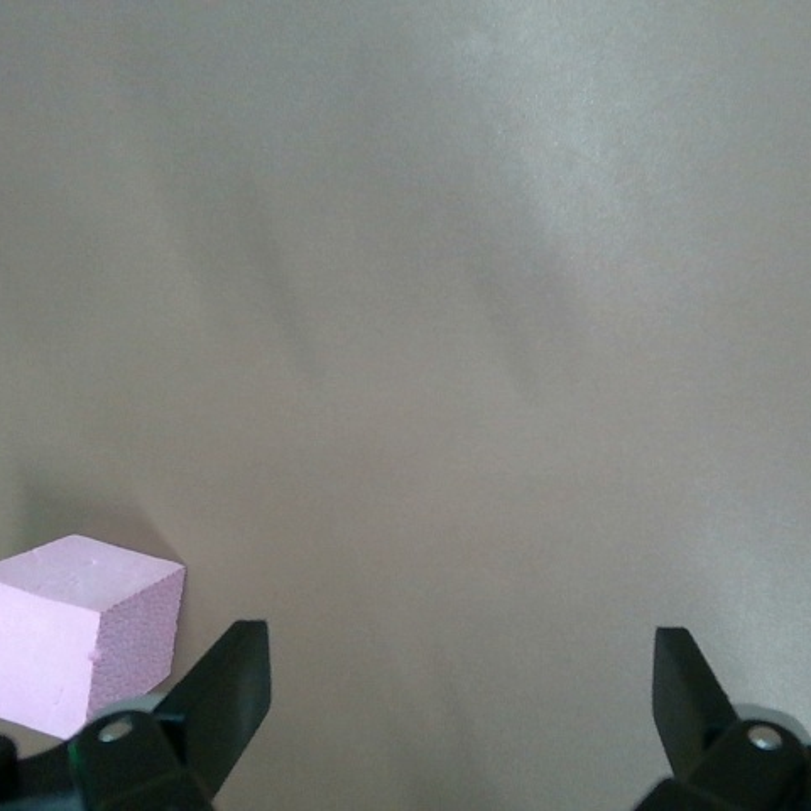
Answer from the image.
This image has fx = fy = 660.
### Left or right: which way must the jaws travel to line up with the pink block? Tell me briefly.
I'm going with left.

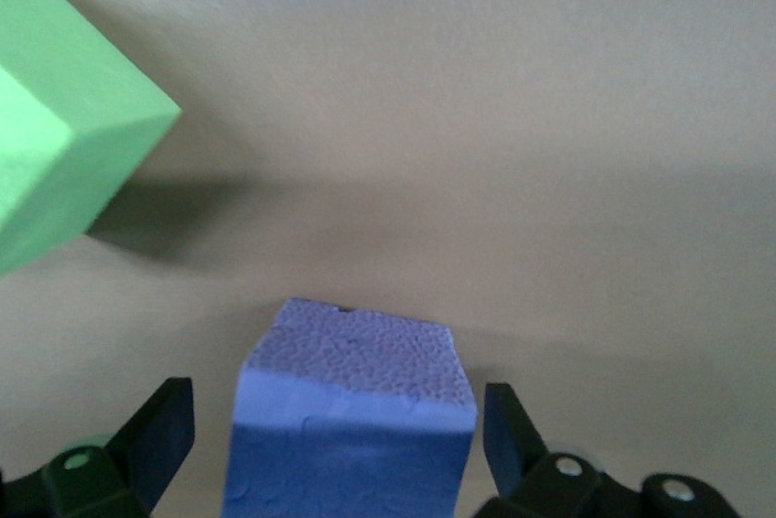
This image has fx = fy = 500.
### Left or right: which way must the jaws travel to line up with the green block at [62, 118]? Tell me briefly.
I'm going with left.

